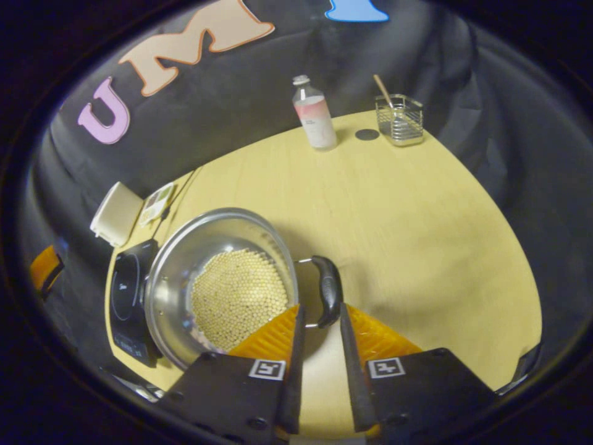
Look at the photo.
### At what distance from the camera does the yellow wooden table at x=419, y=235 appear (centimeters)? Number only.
22.4

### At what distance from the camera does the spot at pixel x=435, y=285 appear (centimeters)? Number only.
18.0

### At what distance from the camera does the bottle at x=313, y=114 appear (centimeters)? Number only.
32.6

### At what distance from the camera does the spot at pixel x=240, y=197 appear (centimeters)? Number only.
41.2

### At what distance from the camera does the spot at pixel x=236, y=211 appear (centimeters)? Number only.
25.8

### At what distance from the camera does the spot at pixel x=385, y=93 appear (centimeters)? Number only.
29.9

